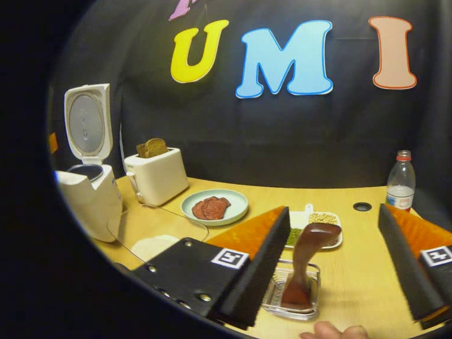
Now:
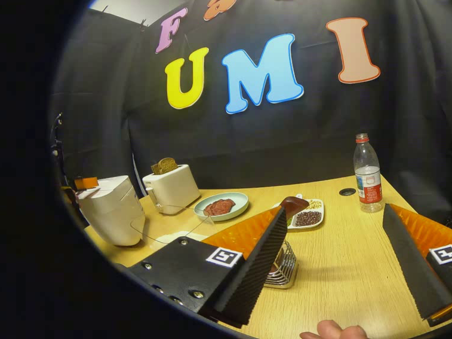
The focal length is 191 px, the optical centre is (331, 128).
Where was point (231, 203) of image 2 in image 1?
[226, 204]
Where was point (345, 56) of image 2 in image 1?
[383, 58]
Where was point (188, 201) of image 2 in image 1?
[175, 192]
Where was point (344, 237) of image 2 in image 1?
[365, 262]
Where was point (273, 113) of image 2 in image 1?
[291, 105]
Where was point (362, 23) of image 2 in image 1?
[407, 26]
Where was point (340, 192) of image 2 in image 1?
[353, 206]
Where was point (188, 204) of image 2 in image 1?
[174, 195]
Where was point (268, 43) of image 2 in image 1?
[299, 27]
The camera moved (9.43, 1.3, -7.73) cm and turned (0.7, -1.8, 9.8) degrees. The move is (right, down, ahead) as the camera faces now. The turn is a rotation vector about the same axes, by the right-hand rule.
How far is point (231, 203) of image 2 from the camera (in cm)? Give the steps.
Match in image 1: (226, 204)
Lens distortion: too large to triangulate
Depth ≈ 53.3 cm
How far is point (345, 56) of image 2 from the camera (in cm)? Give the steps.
Match in image 1: (383, 58)
Lens distortion: too large to triangulate
Depth ≈ 63.9 cm
